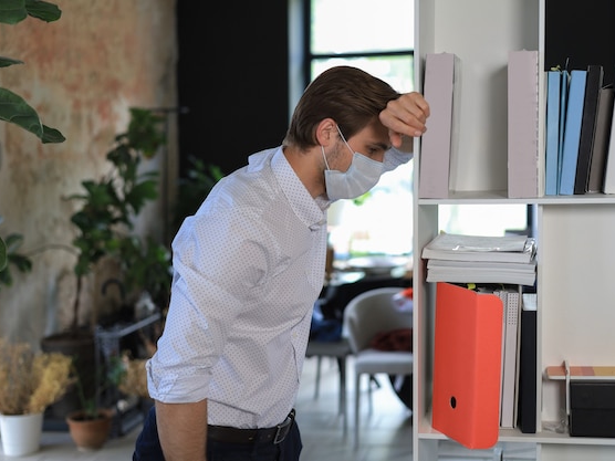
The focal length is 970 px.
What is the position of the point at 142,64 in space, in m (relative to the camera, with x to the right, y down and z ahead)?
(-1.29, -1.30, 7.58)

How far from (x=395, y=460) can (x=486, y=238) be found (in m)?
2.82

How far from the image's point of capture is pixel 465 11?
2.55m

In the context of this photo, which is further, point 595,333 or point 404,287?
point 404,287

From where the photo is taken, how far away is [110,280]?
6.17 meters

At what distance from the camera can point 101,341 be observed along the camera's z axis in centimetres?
549

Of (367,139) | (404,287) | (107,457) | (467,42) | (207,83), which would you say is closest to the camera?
(367,139)

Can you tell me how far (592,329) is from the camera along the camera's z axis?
2.47 meters

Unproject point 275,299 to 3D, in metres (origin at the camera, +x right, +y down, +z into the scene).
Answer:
(-0.07, 0.15, 2.07)

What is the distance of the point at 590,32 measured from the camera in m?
2.82

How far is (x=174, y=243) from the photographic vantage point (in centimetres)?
203

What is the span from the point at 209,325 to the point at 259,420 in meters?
0.37

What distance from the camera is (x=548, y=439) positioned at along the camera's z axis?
231 centimetres

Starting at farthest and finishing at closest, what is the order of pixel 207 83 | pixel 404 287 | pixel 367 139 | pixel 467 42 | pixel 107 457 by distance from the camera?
pixel 207 83, pixel 404 287, pixel 107 457, pixel 467 42, pixel 367 139

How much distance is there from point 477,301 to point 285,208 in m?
0.46

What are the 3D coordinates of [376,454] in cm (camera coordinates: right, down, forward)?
(37, 119, 512)

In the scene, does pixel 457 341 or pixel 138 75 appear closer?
pixel 457 341

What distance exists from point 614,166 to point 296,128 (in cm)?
77

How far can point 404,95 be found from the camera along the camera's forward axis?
207 centimetres

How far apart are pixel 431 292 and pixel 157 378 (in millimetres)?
968

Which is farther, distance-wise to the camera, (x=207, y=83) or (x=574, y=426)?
(x=207, y=83)

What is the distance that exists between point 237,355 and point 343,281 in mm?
4533

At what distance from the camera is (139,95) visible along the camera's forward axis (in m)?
7.55
